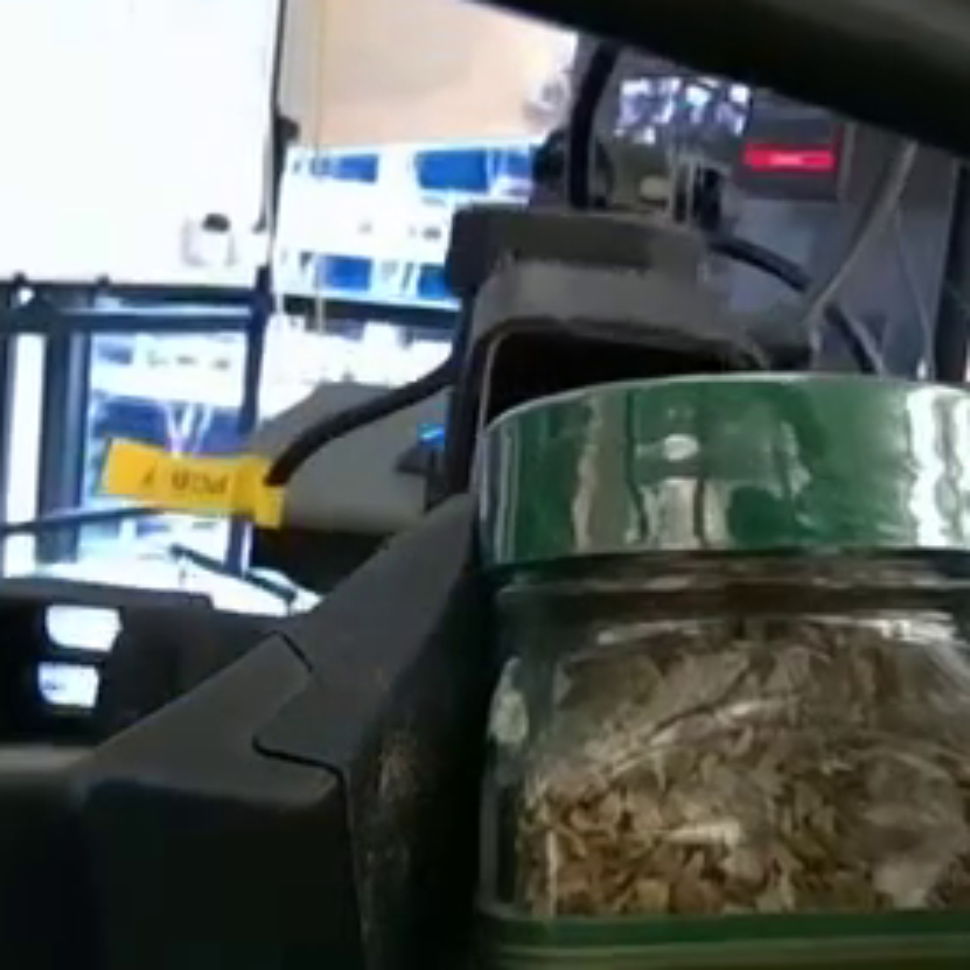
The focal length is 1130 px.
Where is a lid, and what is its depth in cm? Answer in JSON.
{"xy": [702, 463], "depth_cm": 7.5}
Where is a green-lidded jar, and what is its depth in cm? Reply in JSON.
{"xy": [796, 789], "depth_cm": 6.9}
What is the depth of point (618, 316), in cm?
19.1
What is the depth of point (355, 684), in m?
0.067
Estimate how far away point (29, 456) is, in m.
2.523
